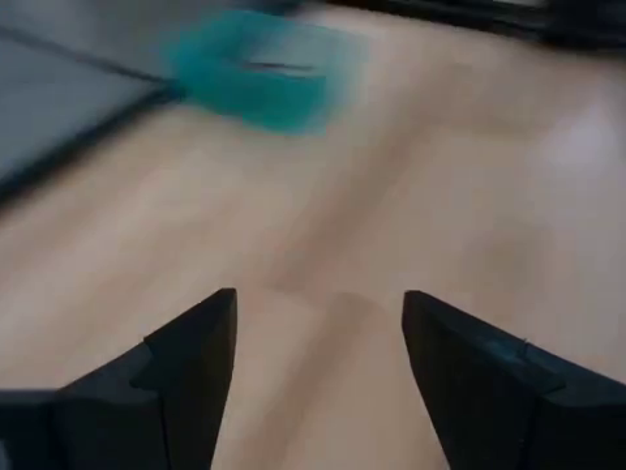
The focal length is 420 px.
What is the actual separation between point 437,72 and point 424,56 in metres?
0.047

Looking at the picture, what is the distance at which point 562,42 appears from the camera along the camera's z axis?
0.595 meters

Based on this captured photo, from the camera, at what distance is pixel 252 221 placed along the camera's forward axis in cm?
35.2

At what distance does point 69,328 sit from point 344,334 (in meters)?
0.187

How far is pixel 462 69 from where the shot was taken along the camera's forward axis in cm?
54.3

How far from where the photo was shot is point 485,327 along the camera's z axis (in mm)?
85

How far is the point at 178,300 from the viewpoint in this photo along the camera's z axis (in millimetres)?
295

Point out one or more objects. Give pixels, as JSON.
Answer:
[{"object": "bin", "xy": [257, 65]}]

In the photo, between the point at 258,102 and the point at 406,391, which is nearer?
the point at 406,391

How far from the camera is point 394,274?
316 mm

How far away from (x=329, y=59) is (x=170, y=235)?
24.8cm

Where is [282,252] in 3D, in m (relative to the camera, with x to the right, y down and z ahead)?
(-0.024, 0.014, 0.329)

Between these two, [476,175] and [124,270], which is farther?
[476,175]

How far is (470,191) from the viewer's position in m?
0.383

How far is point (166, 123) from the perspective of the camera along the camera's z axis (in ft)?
1.486

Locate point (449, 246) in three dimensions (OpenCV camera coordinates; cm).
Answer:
(10.6, 0.9, 33.7)

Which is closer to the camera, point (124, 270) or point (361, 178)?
point (124, 270)

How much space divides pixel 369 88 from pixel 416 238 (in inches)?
9.62
